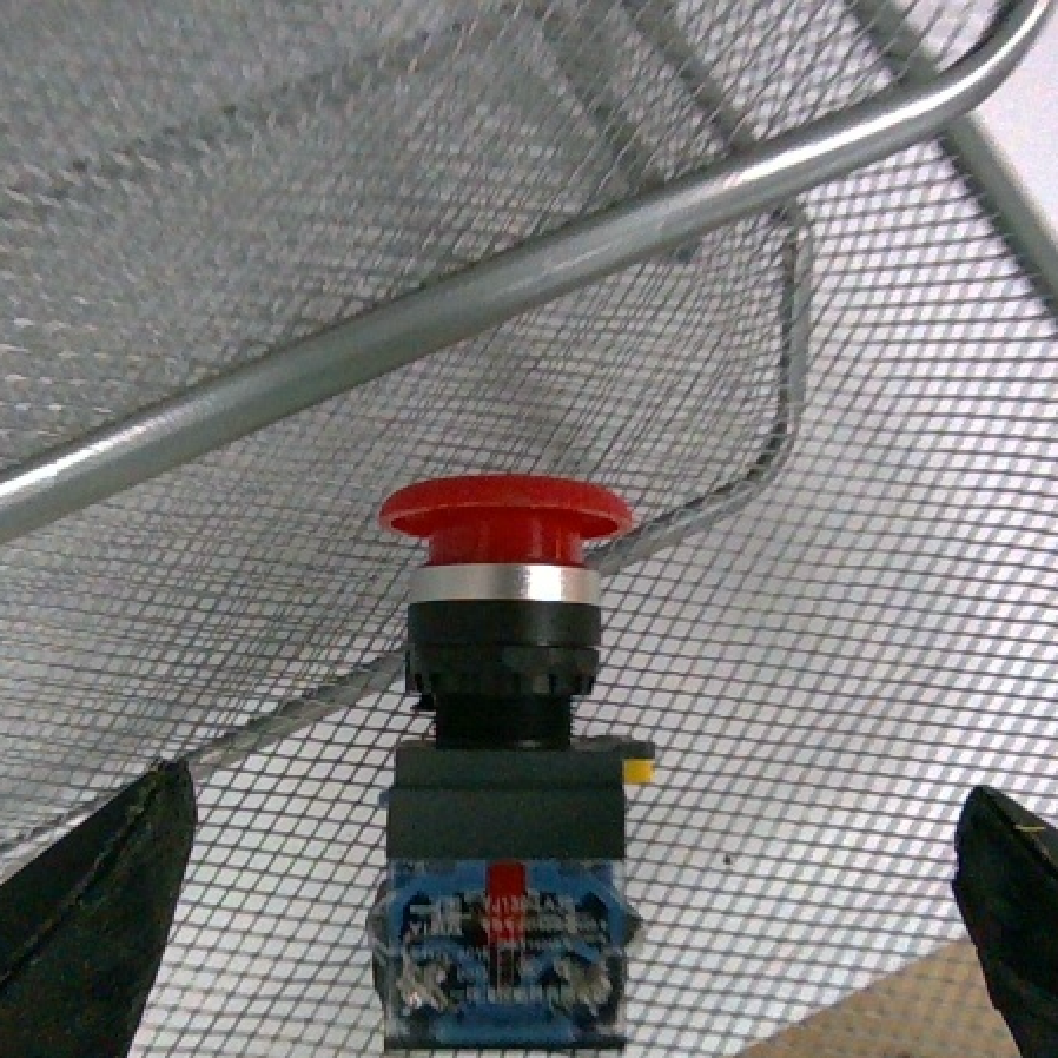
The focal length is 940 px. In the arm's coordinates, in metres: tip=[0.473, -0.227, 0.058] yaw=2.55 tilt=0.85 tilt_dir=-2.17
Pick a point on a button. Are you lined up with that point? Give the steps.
Button: pixel (498, 799)
Spot straight below the gripper: (539, 797)
Gap right in the image ≈ -0.005 m
Gap up in the image ≈ -0.001 m
Image right, in the arm's axes = (cos(yaw), sin(yaw)) = (cos(2.55), sin(2.55)) = (-0.830, 0.558)
Image up, in the arm's axes = (-sin(yaw), cos(yaw)) = (-0.558, -0.830)
Move = gap right · image right + gap up · image up = -0.005 · (-0.830, 0.558) + (-0.001) · (-0.558, -0.830) = (0.005, -0.002) m
Goal = tip + move = (0.473, -0.227) + (0.005, -0.002) = (0.478, -0.229) m
Distance to move = √(0.005² + (-0.002)²) = 0.005 m
Lined up (within 0.02 m)? 0.005 < 0.02, so yes
